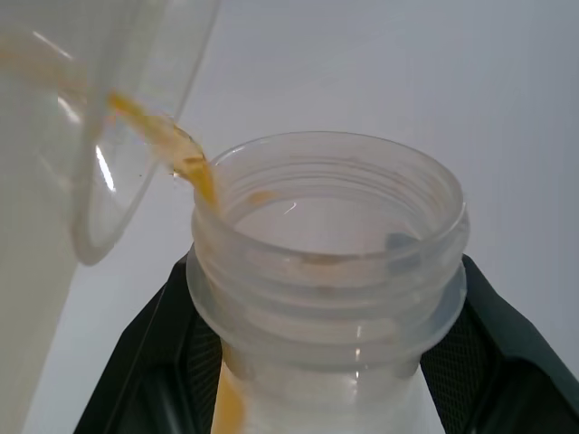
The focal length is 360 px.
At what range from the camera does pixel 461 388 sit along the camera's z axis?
0.07 m

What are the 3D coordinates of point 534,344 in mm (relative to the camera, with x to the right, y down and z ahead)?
(44, 23, 62)

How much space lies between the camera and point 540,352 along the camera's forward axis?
61mm

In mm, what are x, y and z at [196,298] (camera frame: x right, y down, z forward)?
(-17, 16, 70)

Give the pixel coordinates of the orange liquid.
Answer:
[186,164]

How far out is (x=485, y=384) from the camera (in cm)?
6.2

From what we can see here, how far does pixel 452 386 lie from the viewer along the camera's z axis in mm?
70

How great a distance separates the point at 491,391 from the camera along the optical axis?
61 millimetres

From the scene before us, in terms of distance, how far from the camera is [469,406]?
0.07 meters

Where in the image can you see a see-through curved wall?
(117, 154)

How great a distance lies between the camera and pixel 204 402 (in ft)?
0.23

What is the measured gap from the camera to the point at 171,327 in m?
0.06
